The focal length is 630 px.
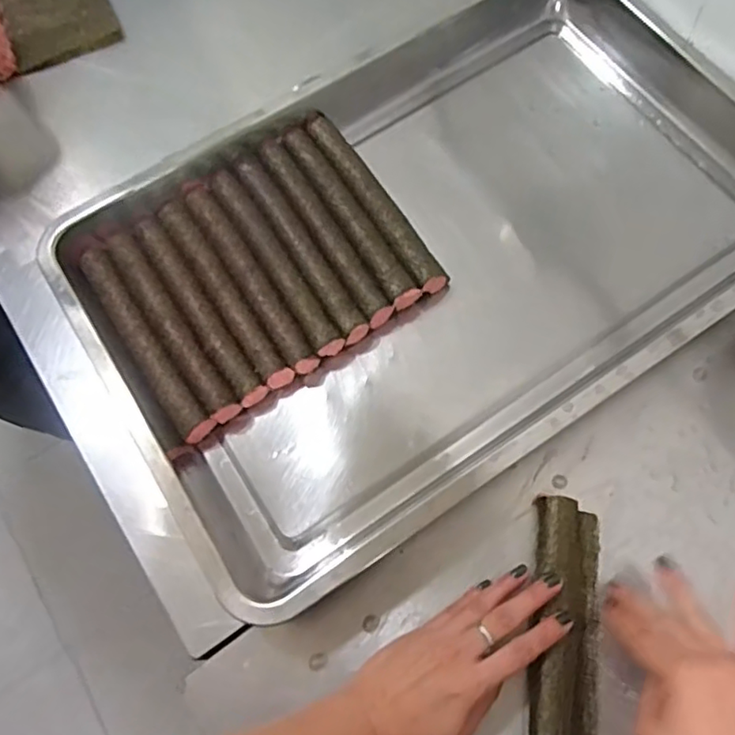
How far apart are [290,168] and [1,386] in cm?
69.6

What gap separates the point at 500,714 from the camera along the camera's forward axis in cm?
42.5

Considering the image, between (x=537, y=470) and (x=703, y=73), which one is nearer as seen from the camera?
(x=537, y=470)

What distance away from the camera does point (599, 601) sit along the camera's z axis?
444 mm

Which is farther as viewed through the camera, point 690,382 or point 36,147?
point 36,147

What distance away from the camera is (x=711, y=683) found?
0.335 meters

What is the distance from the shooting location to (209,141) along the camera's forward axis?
60.2 cm

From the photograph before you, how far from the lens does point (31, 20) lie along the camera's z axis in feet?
2.244

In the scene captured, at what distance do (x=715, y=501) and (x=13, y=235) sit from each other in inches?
25.52

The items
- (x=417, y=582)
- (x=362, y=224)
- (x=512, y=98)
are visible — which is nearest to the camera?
(x=417, y=582)

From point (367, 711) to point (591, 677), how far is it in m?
0.159

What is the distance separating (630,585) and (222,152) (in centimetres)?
49.9

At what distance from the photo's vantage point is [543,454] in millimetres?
489

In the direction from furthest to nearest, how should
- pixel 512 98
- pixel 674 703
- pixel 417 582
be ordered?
pixel 512 98, pixel 417 582, pixel 674 703

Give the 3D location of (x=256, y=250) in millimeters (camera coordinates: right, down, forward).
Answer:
(-94, -100, 549)

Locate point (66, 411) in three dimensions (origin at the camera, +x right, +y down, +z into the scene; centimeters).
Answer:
(-24.5, 3.6, 53.5)

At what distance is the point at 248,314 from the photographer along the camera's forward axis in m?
0.531

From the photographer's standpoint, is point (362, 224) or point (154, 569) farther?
point (362, 224)

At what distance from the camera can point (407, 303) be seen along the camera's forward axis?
533mm

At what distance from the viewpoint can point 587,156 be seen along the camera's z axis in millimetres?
594

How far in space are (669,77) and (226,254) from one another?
44.0 centimetres

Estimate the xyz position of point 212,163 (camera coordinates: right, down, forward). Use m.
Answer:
(-0.140, -0.185, 0.589)

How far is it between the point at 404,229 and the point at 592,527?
0.955 ft
